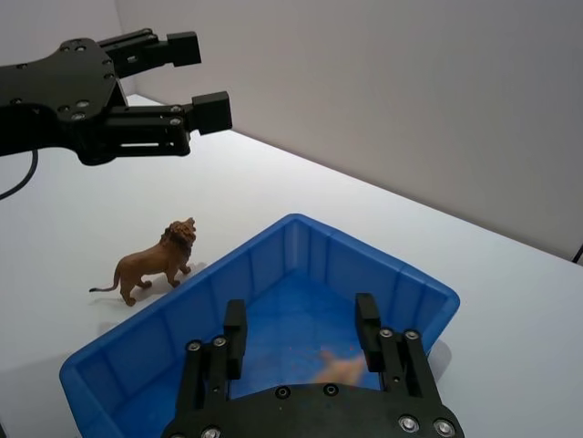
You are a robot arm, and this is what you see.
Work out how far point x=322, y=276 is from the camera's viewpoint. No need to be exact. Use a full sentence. The camera's distance to point x=322, y=276 comes out to 378 mm.
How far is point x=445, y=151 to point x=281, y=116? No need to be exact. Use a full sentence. The Euclidean distance from point x=445, y=151 to point x=281, y=116 measures 281 mm.
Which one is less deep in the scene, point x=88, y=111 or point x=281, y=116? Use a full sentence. Between point x=281, y=116 and point x=88, y=111, the nearer to the camera turns out to be point x=88, y=111.
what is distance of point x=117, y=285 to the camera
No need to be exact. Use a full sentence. Measured from the camera, point x=117, y=285 is 362 mm away.
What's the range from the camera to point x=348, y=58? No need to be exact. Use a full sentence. The depth of point x=348, y=58 is 497 mm.
